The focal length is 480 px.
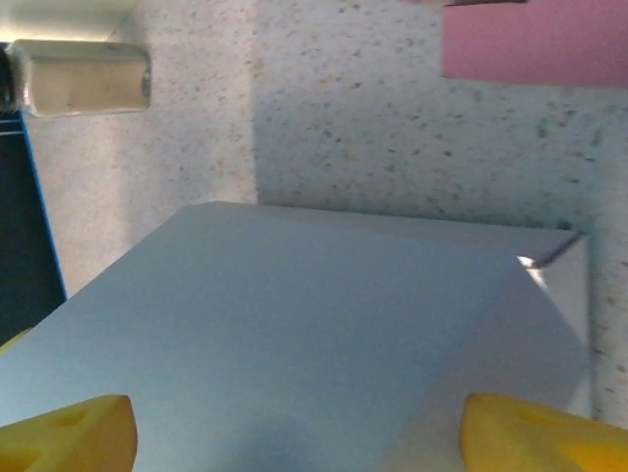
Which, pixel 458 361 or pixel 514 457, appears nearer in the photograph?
pixel 514 457

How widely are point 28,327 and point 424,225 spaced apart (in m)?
0.745

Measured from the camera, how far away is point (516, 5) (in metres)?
0.145

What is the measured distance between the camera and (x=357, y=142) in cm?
21.4

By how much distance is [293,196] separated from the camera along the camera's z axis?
0.254 m

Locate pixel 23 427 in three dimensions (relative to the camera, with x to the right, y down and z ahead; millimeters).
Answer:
(-47, 31, 74)

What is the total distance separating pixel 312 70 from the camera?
22.6 cm

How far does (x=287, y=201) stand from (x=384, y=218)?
76 millimetres

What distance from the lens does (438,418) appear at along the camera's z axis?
10.0 cm

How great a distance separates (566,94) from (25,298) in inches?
31.12

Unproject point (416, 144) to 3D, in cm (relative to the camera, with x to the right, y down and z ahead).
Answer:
(4.0, -3.6, 19.2)

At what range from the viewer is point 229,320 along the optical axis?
0.492ft

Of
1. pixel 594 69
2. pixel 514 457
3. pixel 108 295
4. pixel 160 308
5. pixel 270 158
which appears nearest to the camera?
pixel 514 457

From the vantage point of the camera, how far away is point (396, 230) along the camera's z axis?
0.168m

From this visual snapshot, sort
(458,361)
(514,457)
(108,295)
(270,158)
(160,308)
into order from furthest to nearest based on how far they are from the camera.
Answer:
(270,158) > (108,295) > (160,308) > (458,361) > (514,457)

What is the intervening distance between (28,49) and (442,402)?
323 millimetres

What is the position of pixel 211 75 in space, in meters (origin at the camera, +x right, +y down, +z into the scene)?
(-0.062, -0.098, 0.289)

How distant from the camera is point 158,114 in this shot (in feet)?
1.158

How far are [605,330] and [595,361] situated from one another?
0.038 ft

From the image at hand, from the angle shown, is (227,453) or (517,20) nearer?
(227,453)

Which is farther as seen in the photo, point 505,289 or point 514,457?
point 505,289

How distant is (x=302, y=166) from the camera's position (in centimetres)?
24.5

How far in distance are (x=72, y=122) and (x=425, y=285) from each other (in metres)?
0.500
